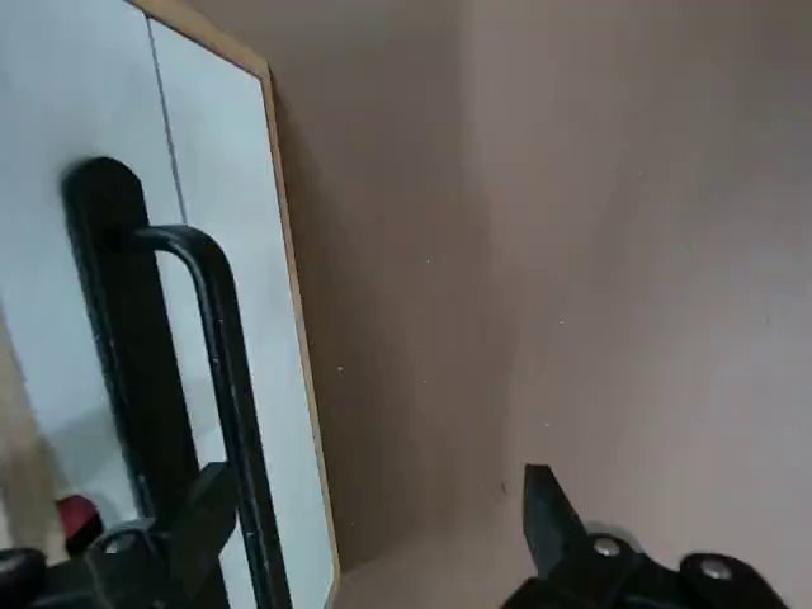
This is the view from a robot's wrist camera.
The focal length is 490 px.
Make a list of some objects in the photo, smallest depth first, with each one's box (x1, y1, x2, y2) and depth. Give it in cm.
1. white cabinet door: [0, 0, 180, 525], 14.4 cm
2. black door handle: [62, 159, 291, 609], 14.6 cm
3. white cabinet door: [151, 22, 336, 609], 22.0 cm

